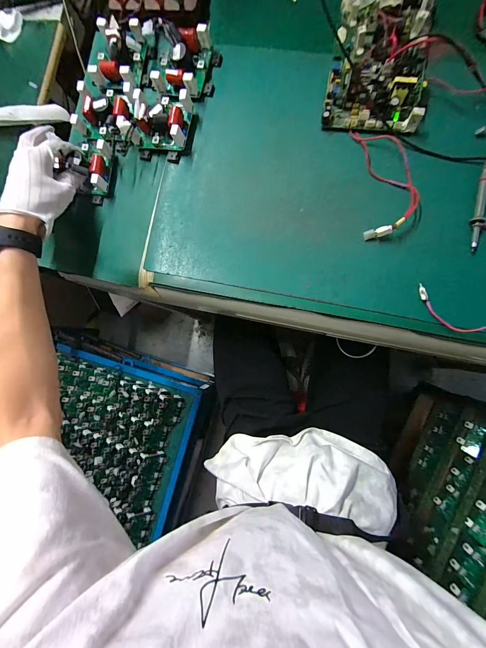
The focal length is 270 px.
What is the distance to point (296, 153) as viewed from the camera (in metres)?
0.39

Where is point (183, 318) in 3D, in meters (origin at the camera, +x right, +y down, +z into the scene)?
(-0.278, -0.024, 1.241)

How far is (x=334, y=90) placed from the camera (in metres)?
0.37

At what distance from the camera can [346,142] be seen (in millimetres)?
372

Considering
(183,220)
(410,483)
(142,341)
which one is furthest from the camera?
(142,341)

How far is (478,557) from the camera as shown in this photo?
22.73 inches

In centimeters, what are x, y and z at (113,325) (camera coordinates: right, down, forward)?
(-60.6, 0.7, 125.2)

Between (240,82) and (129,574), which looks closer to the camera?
(129,574)

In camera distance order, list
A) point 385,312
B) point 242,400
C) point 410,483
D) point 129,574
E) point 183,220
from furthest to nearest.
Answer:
point 410,483 → point 242,400 → point 183,220 → point 385,312 → point 129,574

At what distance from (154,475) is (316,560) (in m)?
0.70

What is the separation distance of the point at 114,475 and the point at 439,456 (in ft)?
3.15

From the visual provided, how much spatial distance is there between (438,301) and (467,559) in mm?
650

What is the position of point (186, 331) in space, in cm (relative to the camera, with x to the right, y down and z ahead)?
(-26.1, 3.5, 124.0)

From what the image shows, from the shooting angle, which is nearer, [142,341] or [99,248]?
[99,248]

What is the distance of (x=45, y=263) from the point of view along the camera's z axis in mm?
414

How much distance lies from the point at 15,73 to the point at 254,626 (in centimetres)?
90.8

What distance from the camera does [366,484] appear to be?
0.47 m

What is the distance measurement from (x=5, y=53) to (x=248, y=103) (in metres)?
0.51

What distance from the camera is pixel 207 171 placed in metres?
0.40

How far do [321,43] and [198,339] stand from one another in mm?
1011

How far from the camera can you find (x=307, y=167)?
0.38m

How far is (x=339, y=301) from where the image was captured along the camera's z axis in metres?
0.36

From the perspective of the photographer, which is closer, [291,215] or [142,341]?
[291,215]
